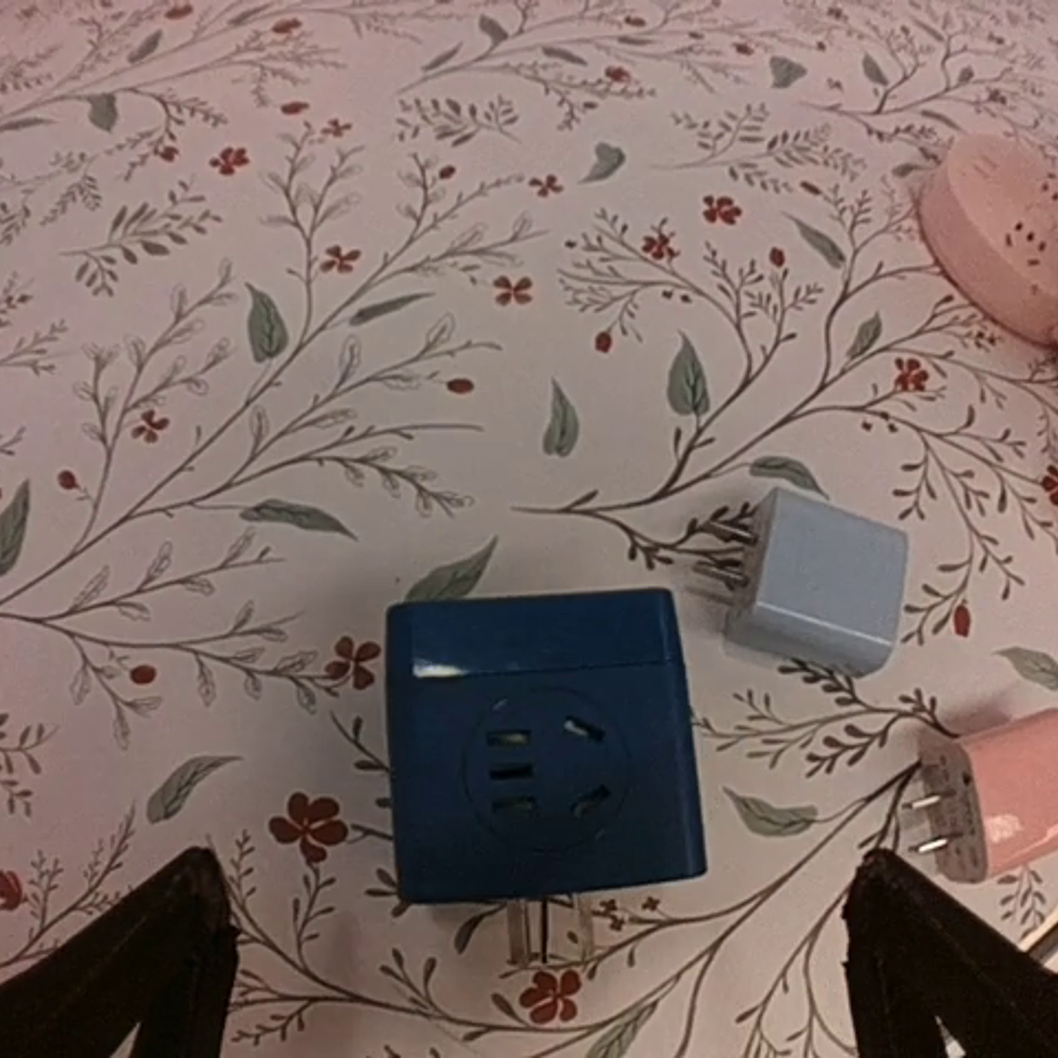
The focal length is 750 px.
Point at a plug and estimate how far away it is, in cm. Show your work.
Location: (814, 578)
Endpoints: (781, 653), (821, 502)
Apparent size = sqrt((821 - 781)**2 + (653 - 502)**2) = 156 px
Actual size ~ 4.2 cm
Depth = focal length * actual size / apparent size = 750 * 4.2 / 156 = 20.2 cm
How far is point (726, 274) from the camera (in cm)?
25.8
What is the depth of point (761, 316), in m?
0.252
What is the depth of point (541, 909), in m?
0.177
